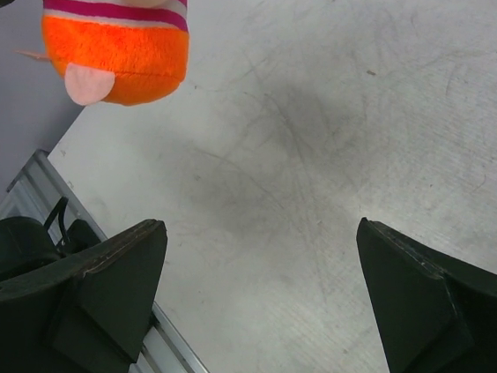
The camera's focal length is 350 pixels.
Please report the left/right offset of the stuffed toy from the gripper.
[A] left: 6.8 cm [B] right: 6.8 cm
Answer: A
How far forward is the stuffed toy, measured from the fingertips along where the gripper points?
[A] 4.5 cm [B] 2.5 cm [C] 8.0 cm
Answer: C
